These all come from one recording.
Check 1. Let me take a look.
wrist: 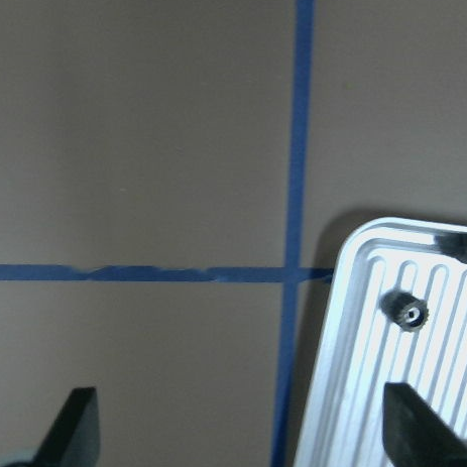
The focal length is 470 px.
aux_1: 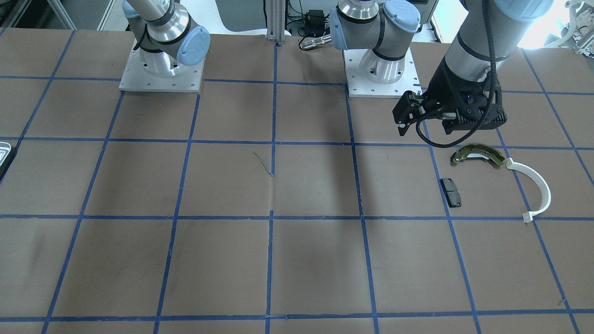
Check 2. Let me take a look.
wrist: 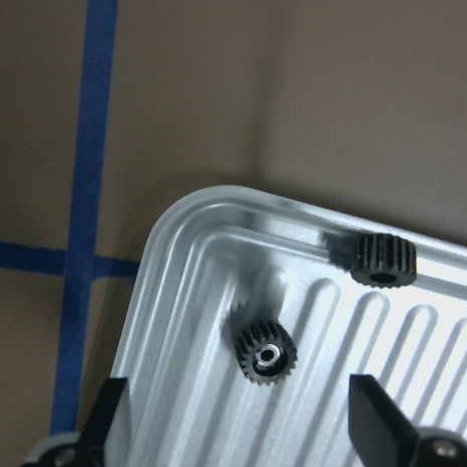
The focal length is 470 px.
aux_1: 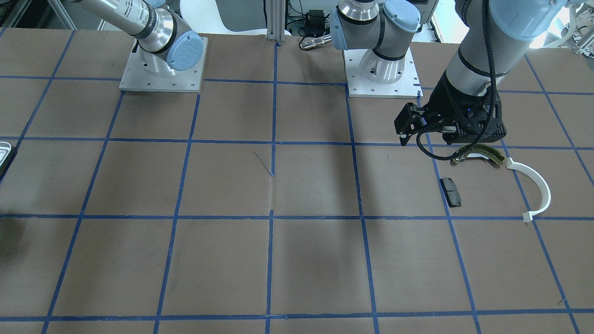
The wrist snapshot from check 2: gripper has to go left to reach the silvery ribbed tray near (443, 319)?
no

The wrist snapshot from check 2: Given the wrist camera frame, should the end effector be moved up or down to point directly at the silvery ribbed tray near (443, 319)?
It has to go up to point at the silvery ribbed tray near (443, 319).

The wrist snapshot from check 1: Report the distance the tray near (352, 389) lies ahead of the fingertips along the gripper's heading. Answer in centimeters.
Close to 13.6 centimetres.

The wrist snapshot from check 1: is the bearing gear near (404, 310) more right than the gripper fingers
yes

